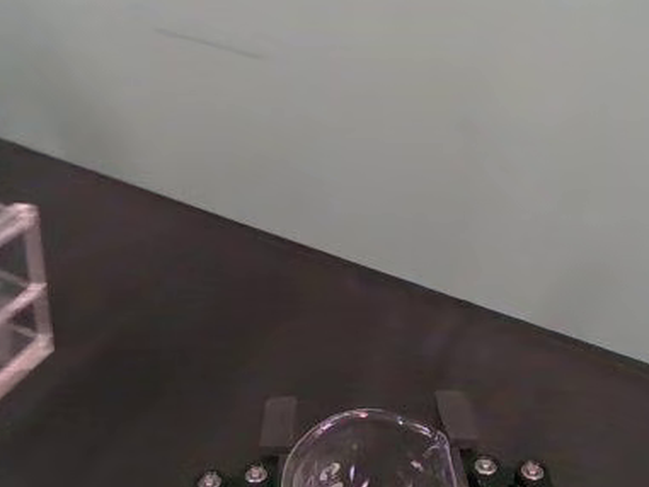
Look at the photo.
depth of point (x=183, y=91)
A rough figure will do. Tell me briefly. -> In camera coordinates, point (x=183, y=91) has a depth of 69 centimeters.
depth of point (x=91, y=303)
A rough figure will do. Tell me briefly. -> In camera coordinates, point (x=91, y=303) has a depth of 32 centimeters.
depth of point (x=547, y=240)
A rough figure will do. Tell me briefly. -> In camera coordinates, point (x=547, y=240) has a depth of 61 centimeters.
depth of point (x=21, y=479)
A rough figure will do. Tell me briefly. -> In camera coordinates, point (x=21, y=479) has a depth of 25 centimeters.
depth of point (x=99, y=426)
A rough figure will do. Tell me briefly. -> In camera coordinates, point (x=99, y=426) has a depth of 27 centimeters.
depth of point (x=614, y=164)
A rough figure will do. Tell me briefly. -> In camera coordinates, point (x=614, y=164) has a depth of 54 centimeters.
